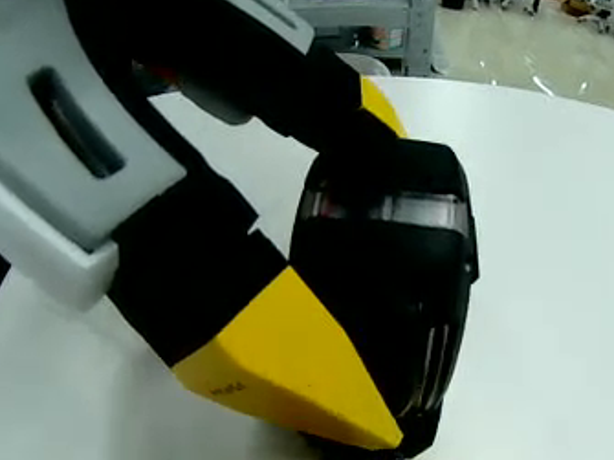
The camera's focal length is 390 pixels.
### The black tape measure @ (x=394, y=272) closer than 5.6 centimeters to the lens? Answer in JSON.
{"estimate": false}

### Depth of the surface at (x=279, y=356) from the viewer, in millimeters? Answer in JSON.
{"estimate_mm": 62}

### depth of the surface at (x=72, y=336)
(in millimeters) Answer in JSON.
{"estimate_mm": 175}

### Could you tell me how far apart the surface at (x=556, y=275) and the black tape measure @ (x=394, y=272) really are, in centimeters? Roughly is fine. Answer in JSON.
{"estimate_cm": 13}

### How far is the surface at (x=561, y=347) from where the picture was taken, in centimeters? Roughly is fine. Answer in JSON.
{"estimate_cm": 14}

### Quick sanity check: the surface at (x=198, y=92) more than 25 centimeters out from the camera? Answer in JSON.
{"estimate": false}

